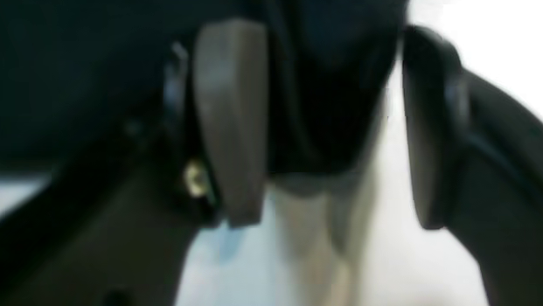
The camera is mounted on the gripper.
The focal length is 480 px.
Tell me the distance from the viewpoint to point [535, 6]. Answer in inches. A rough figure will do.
approximately 5 in
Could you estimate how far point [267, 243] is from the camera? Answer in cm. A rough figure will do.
approximately 13 cm
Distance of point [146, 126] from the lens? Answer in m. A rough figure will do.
approximately 0.08 m
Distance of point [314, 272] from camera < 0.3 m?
yes
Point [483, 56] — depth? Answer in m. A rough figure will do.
approximately 0.12 m
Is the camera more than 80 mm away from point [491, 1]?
yes
